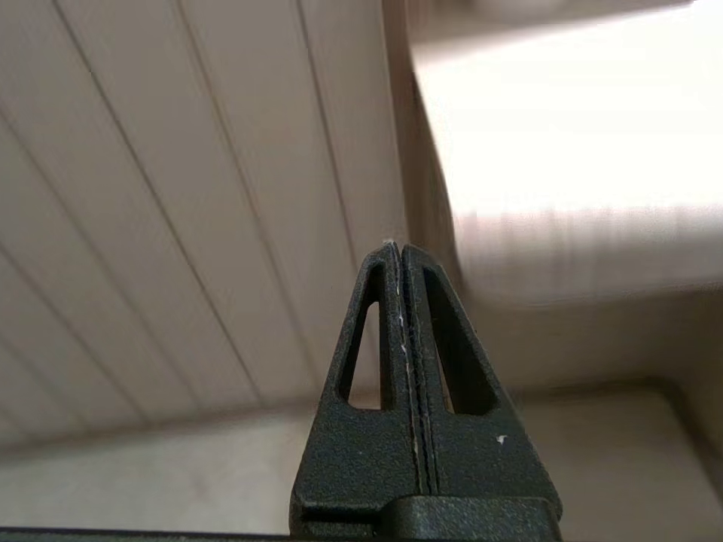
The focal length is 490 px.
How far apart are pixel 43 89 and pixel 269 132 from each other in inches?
8.85

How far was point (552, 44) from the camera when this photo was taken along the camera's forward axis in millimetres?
357

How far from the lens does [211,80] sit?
464mm

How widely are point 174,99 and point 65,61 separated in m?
0.106

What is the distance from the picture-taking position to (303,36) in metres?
0.435

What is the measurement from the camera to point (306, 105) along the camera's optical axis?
0.497 metres

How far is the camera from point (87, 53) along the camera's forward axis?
46.0 cm

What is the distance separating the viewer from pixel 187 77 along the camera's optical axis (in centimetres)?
46.4

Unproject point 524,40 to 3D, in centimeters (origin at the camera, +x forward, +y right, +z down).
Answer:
(36.3, 12.2, -17.2)

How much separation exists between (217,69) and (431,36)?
207mm

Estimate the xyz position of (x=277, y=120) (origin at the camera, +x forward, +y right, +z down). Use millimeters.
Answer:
(500, -86, -154)

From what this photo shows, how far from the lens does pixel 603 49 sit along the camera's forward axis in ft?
1.137

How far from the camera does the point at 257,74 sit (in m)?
0.454

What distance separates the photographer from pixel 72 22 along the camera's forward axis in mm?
447

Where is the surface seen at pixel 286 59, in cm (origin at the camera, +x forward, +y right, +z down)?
(44.7, -6.9, -19.4)
